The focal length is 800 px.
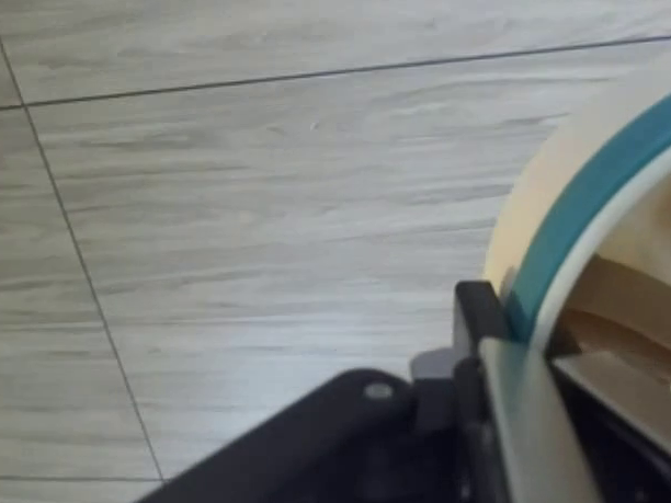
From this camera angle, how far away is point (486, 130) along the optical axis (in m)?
1.423

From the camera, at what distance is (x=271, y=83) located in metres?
1.453

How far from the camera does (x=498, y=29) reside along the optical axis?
4.375ft

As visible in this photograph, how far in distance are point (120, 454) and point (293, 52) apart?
44.31 inches

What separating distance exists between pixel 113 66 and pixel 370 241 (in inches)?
23.07

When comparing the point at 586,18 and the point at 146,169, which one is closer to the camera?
the point at 586,18

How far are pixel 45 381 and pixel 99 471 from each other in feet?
0.935

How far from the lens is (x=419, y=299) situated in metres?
1.625

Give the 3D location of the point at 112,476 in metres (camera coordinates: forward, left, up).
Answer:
(2.045, 0.556, -0.560)

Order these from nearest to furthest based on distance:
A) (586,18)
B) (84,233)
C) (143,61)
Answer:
(586,18)
(143,61)
(84,233)

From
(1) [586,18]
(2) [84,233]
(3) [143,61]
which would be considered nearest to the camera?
(1) [586,18]

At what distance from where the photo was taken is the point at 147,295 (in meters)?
1.742

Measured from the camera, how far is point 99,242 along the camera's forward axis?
1695mm

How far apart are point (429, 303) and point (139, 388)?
28.44 inches

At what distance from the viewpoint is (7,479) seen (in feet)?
6.948

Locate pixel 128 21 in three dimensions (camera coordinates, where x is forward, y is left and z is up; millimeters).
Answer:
(1444, 371, 415)

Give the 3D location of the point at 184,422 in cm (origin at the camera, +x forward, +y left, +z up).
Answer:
(191.2, 35.3, -40.0)

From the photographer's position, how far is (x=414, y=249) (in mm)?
1569

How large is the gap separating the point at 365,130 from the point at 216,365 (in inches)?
26.25

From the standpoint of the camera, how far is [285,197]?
1562mm

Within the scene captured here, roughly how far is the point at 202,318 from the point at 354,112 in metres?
0.590

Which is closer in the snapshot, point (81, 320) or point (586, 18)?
point (586, 18)

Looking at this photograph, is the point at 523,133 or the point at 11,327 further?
the point at 11,327
